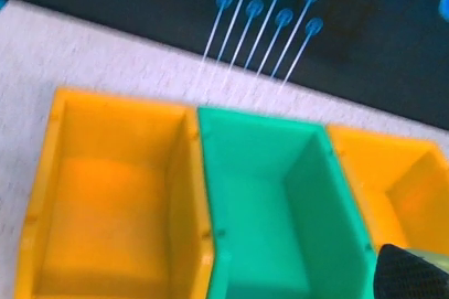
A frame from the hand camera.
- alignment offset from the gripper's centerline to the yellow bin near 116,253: left: 43mm, then down: 186mm
